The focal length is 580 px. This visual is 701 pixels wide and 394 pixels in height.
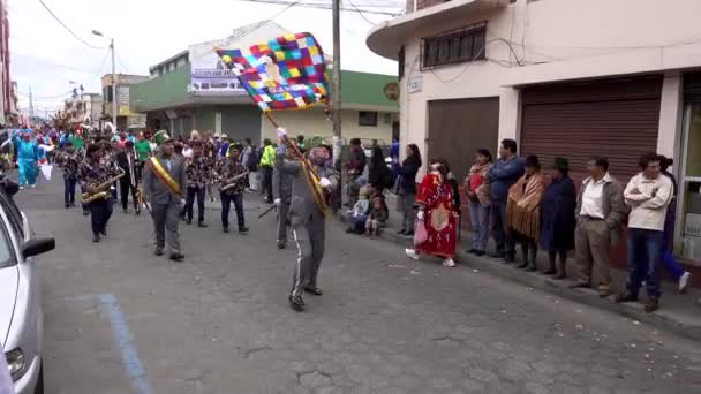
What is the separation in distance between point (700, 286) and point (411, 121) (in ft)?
22.7

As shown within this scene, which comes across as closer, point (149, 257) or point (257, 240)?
point (149, 257)

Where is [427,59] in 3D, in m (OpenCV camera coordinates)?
(1.58, -2.84, 11.89)

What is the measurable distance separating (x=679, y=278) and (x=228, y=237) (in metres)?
7.08

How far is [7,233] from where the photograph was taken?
434cm

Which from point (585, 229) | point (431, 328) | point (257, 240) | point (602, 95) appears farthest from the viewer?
point (257, 240)

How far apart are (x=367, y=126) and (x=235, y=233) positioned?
20818 mm

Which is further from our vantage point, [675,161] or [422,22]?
[422,22]

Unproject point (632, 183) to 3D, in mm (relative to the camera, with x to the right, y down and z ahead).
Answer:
(3129, -147, 6406)

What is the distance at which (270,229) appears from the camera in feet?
37.8

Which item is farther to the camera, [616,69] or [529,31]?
[529,31]

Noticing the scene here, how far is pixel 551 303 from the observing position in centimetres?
692

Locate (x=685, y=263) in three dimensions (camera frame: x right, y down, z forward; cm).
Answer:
(424, 84, 731)

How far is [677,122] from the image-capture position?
286 inches

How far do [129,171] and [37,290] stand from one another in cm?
915

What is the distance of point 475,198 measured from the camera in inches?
357

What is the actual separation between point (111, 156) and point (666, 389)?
10.4 meters

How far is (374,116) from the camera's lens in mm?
31250

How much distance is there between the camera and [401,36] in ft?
41.6

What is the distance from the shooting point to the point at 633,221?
6328 millimetres

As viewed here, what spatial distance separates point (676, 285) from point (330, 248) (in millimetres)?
5115

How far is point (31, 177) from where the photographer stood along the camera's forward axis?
1798cm

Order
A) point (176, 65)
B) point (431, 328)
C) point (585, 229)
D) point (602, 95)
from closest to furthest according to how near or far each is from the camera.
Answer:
point (431, 328) → point (585, 229) → point (602, 95) → point (176, 65)
